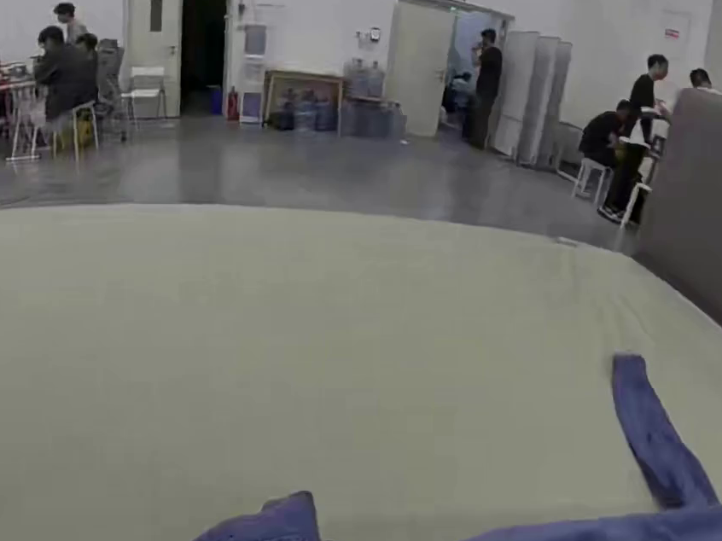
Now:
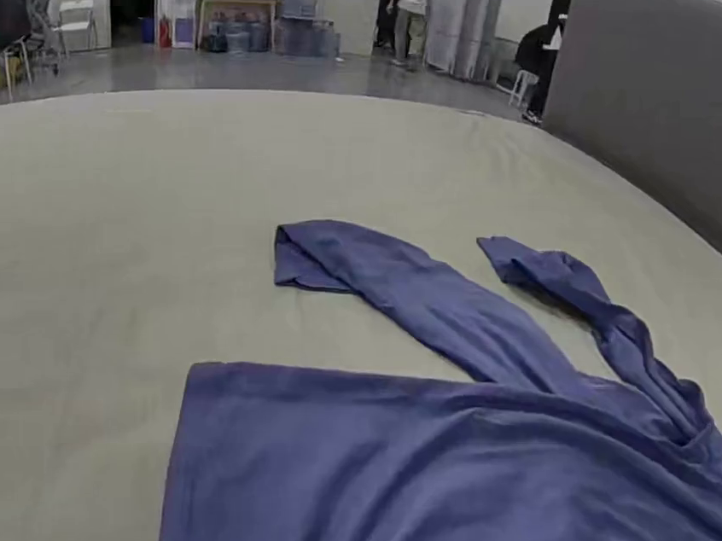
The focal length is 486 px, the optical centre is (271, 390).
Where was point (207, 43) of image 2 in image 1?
[275, 119]
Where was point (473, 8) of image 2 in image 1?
[537, 93]
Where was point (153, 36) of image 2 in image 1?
[221, 107]
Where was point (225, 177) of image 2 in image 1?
[327, 374]
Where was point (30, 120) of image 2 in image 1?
[95, 237]
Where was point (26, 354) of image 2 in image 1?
out of view
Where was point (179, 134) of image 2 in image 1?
[266, 287]
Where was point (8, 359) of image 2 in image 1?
out of view
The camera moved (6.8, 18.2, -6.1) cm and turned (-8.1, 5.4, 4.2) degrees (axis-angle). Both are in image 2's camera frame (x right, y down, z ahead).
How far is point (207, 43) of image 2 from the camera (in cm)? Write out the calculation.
Match in image 1: (275, 119)
Lens distortion: too large to triangulate
Estimated depth ≈ 493.4 cm
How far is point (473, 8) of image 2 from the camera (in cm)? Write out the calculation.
Match in image 1: (537, 93)
Lens distortion: too large to triangulate
Estimated depth ≈ 454.7 cm
